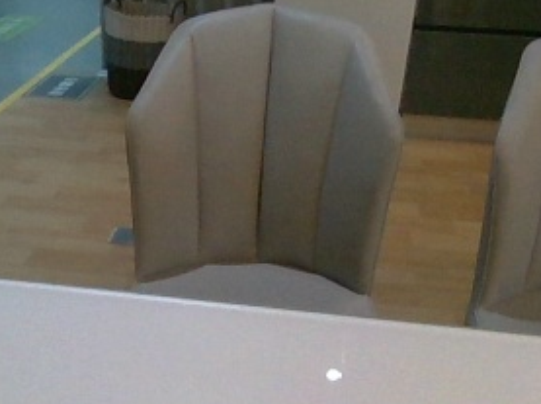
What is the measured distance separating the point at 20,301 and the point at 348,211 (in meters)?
0.709

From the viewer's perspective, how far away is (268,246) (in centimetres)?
150.2

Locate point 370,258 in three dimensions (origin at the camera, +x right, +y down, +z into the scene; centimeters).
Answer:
(17.6, 10.4, 142.1)

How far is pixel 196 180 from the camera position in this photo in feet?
4.698

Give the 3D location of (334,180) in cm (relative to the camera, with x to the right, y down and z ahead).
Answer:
(11.0, -3.5, 139.8)

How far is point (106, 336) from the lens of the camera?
2.541 ft

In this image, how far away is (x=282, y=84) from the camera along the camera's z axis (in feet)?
4.510

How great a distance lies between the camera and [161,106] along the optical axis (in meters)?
1.331

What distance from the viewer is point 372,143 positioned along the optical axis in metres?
1.322

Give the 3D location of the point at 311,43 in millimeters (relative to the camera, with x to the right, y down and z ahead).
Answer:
(64, -256, 1339)

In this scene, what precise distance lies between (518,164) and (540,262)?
0.710 feet

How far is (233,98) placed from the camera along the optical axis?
1383mm

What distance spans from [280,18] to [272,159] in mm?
240

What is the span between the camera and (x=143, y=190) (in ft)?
4.524

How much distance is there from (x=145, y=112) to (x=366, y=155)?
0.374 meters

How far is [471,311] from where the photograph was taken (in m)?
1.484

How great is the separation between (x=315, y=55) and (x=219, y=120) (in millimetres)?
196
